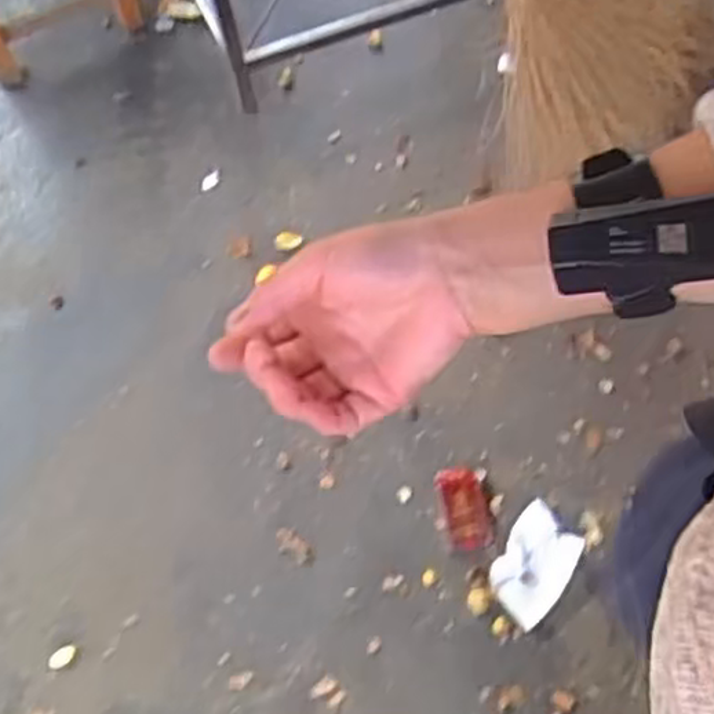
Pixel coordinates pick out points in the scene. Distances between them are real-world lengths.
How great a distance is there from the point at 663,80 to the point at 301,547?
3.101 ft

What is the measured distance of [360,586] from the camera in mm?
1306

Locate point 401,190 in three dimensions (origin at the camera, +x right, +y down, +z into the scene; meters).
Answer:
(0.076, -0.279, 1.581)

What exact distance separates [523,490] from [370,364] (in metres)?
0.96

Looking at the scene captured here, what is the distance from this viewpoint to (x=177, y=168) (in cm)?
164.6

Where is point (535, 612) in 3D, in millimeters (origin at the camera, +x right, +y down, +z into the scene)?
(236, 334, 1260)

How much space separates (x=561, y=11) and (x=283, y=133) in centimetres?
51.8

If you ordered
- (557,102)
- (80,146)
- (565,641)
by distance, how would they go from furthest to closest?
(80,146) → (557,102) → (565,641)

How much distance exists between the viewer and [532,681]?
1.23 metres

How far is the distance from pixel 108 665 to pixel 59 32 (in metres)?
1.16

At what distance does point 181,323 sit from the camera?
157.1cm

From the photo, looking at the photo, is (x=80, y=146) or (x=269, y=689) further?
(x=80, y=146)

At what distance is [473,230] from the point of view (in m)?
0.42

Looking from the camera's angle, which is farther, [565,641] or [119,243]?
[119,243]

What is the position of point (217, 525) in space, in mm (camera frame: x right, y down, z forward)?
(-185, 226, 1352)

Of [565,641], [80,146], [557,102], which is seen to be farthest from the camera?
[80,146]

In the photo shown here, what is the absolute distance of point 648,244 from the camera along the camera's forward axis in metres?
0.35

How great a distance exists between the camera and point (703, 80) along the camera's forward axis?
5.220 ft

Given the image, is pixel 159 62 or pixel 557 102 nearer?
pixel 557 102

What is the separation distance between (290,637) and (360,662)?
0.319 ft

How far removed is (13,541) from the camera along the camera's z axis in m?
1.38

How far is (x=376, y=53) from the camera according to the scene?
1.68 meters

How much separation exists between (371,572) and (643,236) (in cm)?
102.2
